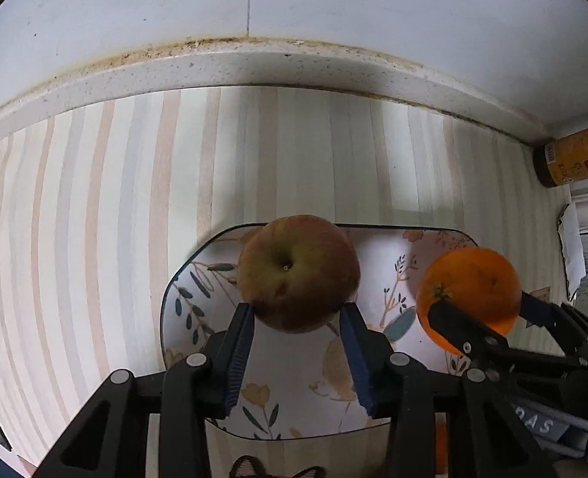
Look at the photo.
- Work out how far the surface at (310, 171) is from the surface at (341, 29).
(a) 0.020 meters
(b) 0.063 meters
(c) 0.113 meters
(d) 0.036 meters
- c
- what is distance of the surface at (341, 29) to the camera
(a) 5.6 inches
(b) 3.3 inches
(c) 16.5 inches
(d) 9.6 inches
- a
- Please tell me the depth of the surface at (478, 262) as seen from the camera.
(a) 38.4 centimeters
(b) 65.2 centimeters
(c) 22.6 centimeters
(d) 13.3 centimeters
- d
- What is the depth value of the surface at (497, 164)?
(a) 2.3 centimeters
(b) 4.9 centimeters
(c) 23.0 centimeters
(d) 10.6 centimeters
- c
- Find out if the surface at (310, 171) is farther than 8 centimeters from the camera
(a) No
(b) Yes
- b
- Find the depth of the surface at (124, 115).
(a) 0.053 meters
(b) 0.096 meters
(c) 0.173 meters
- c
